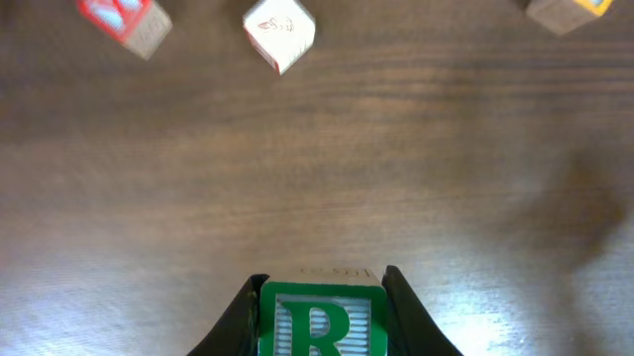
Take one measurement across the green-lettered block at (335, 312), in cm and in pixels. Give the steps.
Real size ≈ 2.9 cm
Endpoints: (261, 312), (385, 312)
Size in the image = 385 - 261 = 124 px
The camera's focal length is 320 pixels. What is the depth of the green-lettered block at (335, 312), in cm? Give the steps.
Depth = focal length * real size / size in the image = 320 * 2.9 / 124 = 7.5 cm
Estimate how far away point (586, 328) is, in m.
0.239
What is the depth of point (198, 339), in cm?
22.2
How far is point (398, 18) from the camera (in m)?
0.217
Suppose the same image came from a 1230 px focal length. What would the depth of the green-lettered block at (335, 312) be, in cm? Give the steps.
Depth = focal length * real size / size in the image = 1230 * 2.9 / 124 = 28.8 cm
